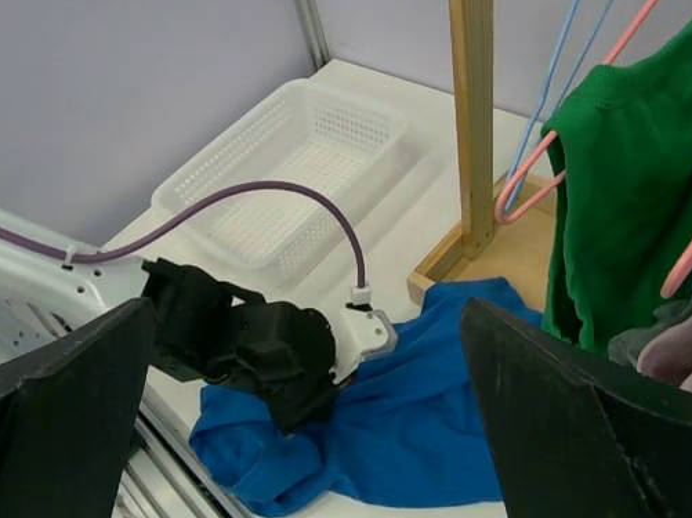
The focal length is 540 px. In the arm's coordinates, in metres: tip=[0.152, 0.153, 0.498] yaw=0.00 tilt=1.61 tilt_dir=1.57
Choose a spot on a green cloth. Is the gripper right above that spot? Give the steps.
Green cloth: pixel (645, 127)
Going straight down, the gripper lands: below the image
Error right in the image ≈ 0.177 m
Error up in the image ≈ 0.175 m
Image right, in the arm's axes = (cos(yaw), sin(yaw)) = (cos(0.00), sin(0.00)) = (1.000, 0.000)
Image up, in the arm's axes = (-sin(yaw), cos(yaw)) = (0.000, 1.000)
Move = error right × image right + error up × image up = 0.177 × (1.000, 0.000) + 0.175 × (0.000, 1.000) = (0.177, 0.175) m
New position = tip + move = (0.152, 0.153) + (0.177, 0.175) = (0.329, 0.328) m
Length of the move = √(0.177² + 0.175²) = 0.249 m
Lined up (within 0.02 m)? 0.249 ≥ 0.02, so no
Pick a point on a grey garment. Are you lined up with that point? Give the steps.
Grey garment: pixel (625, 348)
Going straight down, the gripper lands: below the image
Error right in the image ≈ 0.169 m
Error up in the image ≈ 0.116 m
Image right, in the arm's axes = (cos(yaw), sin(yaw)) = (cos(0.00), sin(0.00)) = (1.000, 0.000)
Image up, in the arm's axes = (-sin(yaw), cos(yaw)) = (0.000, 1.000)
Move = error right × image right + error up × image up = 0.169 × (1.000, 0.000) + 0.116 × (0.000, 1.000) = (0.169, 0.116) m
New position = tip + move = (0.152, 0.153) + (0.169, 0.116) = (0.321, 0.269) m
Length of the move = √(0.169² + 0.116²) = 0.205 m
Lined up (within 0.02 m)? 0.205 ≥ 0.02, so no
